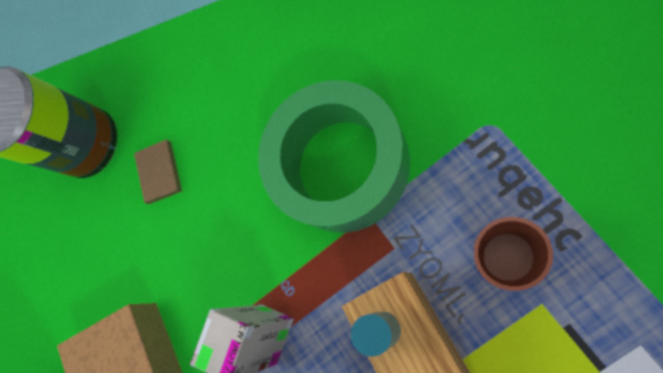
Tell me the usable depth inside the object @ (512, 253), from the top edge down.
About 4.6 centimeters

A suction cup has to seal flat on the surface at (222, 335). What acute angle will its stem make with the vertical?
About 0°

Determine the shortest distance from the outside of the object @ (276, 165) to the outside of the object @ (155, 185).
About 9.8 centimeters

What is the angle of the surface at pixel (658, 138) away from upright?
About 90°

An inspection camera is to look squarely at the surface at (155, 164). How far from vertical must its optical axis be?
About 0°

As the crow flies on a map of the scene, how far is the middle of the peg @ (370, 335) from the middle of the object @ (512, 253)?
About 9.9 centimeters

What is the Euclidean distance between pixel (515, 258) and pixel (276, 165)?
About 19.0 centimeters

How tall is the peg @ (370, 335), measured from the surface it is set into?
About 4.0 centimeters

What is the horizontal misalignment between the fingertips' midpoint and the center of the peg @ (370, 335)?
About 2.2 centimeters

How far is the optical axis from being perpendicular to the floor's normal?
About 71°

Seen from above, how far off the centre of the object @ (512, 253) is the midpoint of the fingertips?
About 9.3 centimeters

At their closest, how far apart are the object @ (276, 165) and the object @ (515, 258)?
About 6.8 centimeters

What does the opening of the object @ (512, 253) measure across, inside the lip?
About 4.2 centimeters

